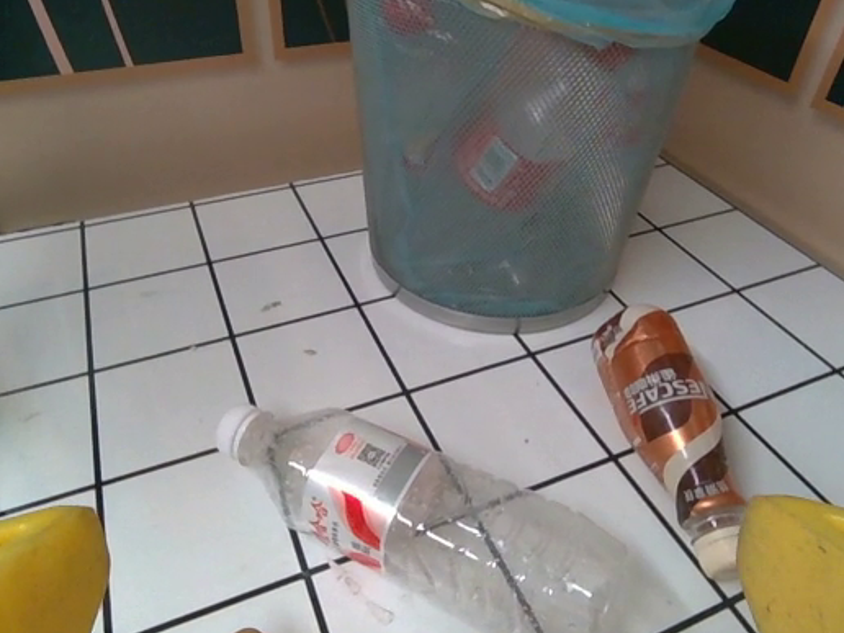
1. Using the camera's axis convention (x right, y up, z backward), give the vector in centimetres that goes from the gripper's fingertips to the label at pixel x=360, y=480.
[-2.4, -5.5, -22.5]
